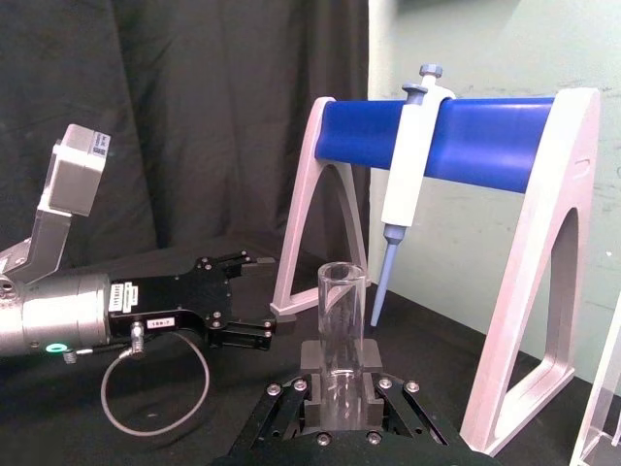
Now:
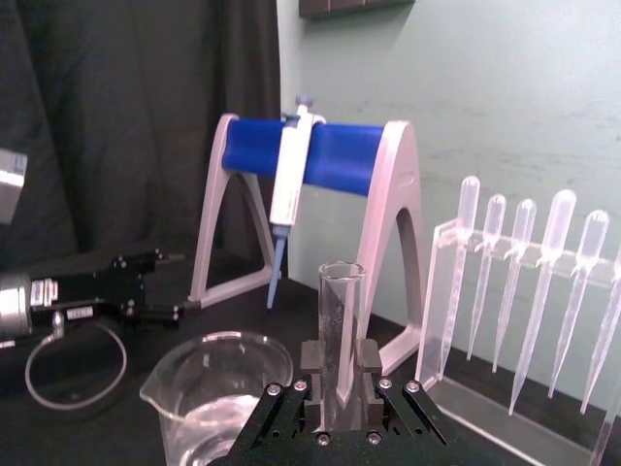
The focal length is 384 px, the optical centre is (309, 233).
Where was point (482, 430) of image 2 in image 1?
out of view
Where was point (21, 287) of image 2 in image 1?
[100, 290]
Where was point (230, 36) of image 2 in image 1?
[317, 19]
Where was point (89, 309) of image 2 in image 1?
[171, 318]
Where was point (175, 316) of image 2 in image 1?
[267, 333]
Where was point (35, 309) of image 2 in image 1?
[113, 315]
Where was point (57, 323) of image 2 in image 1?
[137, 335]
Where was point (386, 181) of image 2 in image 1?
[559, 170]
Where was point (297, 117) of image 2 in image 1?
[424, 91]
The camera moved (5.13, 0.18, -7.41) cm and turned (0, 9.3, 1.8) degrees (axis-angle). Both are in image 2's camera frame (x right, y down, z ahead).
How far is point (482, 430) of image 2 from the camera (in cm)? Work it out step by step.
Match in image 1: out of view, so can't triangulate
Depth ~ 35.2 cm
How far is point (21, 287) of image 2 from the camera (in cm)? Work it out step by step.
Match in image 1: (100, 290)
Lens distortion: small
Without the rotation = (100, 290) rotated by (0, -9.3, -1.8) degrees = (13, 305)
Parallax in y = 305 - 287 = 18 px
Pixels from centre = 305 - 233 = 72 px
Depth = (focal length * move down - pixels from centre * move ahead) / parallax = (384 * 0.18 - 72 * (-7.41)) / 18 = (69.12 - (-533.52)) / 18 = 602.64 / 18 = 33.5 cm
